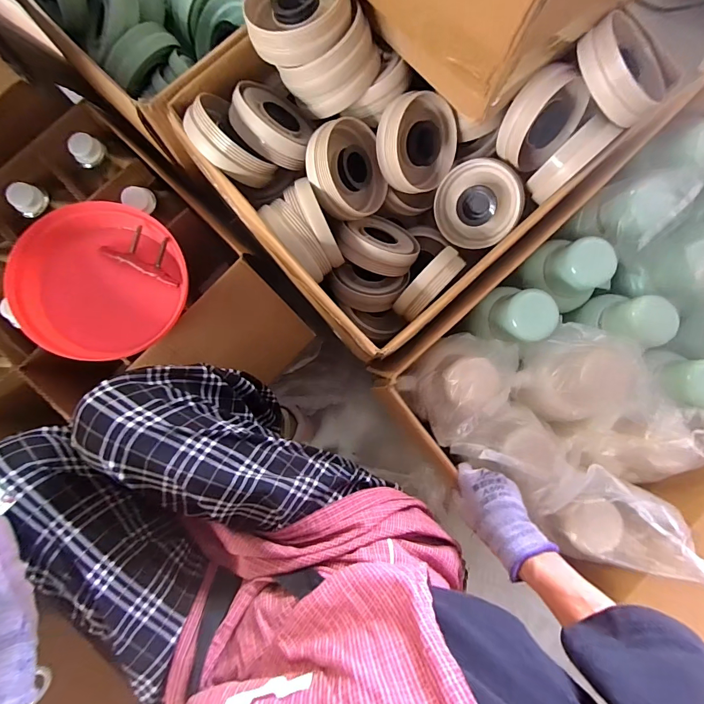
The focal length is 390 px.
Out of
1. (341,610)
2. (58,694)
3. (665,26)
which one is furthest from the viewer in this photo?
(665,26)

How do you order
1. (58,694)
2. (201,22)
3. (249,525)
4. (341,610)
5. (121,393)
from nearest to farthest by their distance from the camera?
(341,610) < (121,393) < (249,525) < (201,22) < (58,694)

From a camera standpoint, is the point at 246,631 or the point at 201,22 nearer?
the point at 246,631

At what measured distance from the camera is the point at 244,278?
1.963 ft

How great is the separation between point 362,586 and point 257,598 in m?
0.159

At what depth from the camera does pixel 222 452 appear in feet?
1.305

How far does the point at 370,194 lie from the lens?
1.919 ft

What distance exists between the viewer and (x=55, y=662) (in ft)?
2.213

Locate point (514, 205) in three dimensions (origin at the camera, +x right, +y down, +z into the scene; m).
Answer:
(0.251, -0.226, 0.595)

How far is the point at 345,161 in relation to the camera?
0.535m

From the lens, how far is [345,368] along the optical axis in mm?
818

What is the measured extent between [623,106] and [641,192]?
0.159 metres

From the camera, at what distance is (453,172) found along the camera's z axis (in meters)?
0.605

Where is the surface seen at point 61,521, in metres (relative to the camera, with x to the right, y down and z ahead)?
(-0.282, 0.164, 0.375)

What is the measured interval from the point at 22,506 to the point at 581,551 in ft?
2.147

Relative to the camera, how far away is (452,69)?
48.0 cm

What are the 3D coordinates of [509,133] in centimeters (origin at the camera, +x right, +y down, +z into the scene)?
(21.8, -30.4, 53.8)

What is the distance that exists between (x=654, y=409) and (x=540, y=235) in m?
0.291

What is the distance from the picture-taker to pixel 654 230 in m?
0.578

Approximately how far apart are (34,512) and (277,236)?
0.394 meters

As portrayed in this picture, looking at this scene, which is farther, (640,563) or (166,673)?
(640,563)

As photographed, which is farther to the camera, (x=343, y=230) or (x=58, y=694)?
(x=58, y=694)

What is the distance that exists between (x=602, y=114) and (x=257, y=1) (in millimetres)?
461
